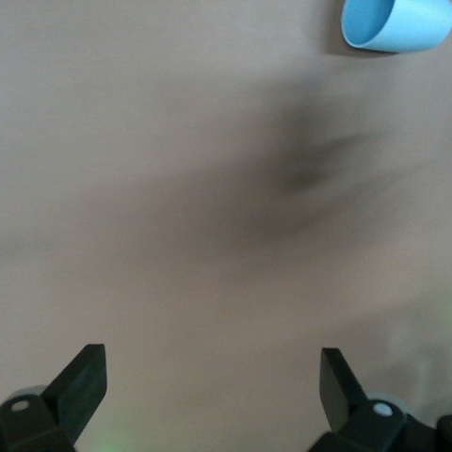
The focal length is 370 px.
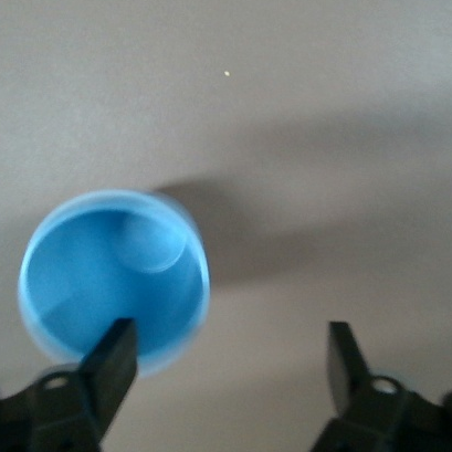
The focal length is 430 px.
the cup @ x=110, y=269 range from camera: 0.262 m
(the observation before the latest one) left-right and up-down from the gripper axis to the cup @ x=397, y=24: right 0.181 m / up 0.260 m
